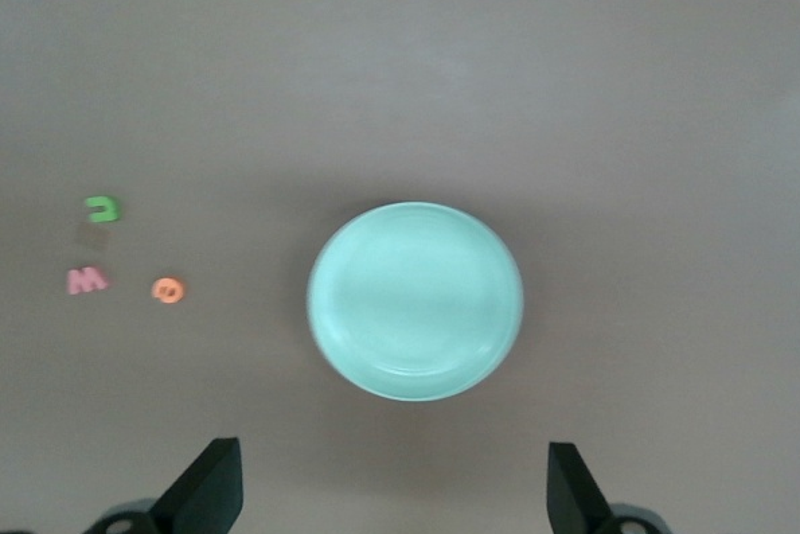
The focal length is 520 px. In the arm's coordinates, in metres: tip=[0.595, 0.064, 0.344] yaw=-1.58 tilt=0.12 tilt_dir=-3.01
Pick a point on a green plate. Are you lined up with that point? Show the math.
Green plate: pixel (416, 301)
Going straight down, the gripper lands at: (412, 244)
Gap right in the picture ~ 0.003 m
Gap up in the picture ~ -0.058 m
Picture right, in the arm's axes = (cos(yaw), sin(yaw)) = (cos(-1.58), sin(-1.58)) = (-0.009, -1.000)
Picture up, in the arm's axes = (-sin(yaw), cos(yaw)) = (1.000, -0.009)
Move = gap right * picture right + gap up * picture up = 0.003 * (-0.009, -1.000) + (-0.058) * (1.000, -0.009) = (-0.058, -0.002) m
Target = tip + move = (0.595, 0.064) + (-0.058, -0.002) = (0.537, 0.062) m
Length of the move = sqrt((-0.058)**2 + (-0.002)**2) = 0.058 m
Lined up (within 0.02 m)? 0.058 >= 0.02, so no
